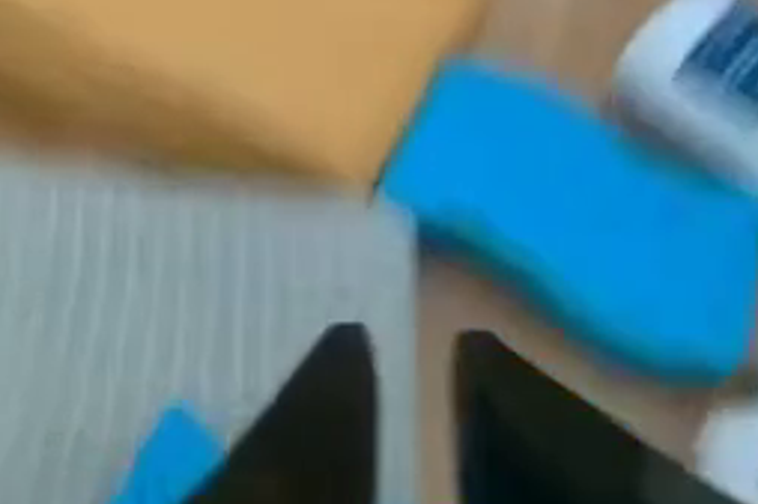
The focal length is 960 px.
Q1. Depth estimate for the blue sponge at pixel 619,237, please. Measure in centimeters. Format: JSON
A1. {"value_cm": 24.0}

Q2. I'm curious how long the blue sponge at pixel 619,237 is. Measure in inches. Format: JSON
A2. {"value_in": 3.8}

